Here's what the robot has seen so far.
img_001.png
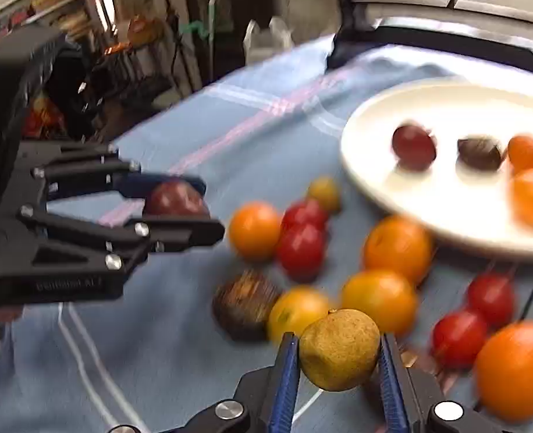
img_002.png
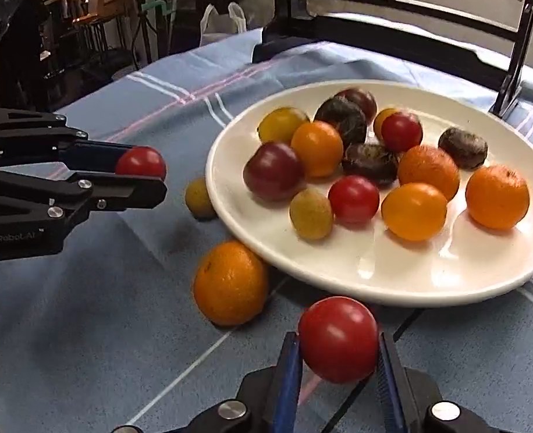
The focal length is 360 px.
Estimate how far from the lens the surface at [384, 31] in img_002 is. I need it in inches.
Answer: Looking through the camera, the surface at [384, 31] in img_002 is about 16.1 inches away.
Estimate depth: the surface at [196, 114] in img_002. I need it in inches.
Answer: The distance from the camera to the surface at [196, 114] in img_002 is 13.9 inches.
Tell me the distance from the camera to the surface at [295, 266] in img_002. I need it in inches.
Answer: The depth of the surface at [295, 266] in img_002 is 6.5 inches.
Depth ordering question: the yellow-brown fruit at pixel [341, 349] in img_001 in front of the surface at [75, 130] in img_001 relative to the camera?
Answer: Yes
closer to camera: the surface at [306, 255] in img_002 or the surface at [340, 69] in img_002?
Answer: The surface at [306, 255] in img_002 and the surface at [340, 69] in img_002 differ in depth, and the closer of them is the surface at [306, 255] in img_002.
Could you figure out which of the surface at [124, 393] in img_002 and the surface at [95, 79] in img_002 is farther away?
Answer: When the surface at [124, 393] in img_002 and the surface at [95, 79] in img_002 are compared by camera distance, the farther is the surface at [95, 79] in img_002.
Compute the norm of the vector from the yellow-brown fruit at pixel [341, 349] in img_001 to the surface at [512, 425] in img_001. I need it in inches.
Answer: The actual distance between the yellow-brown fruit at pixel [341, 349] in img_001 and the surface at [512, 425] in img_001 is close to 4.2 inches.
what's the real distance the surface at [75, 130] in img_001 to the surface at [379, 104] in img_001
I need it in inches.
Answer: The surface at [75, 130] in img_001 and the surface at [379, 104] in img_001 are 129.4 inches apart.
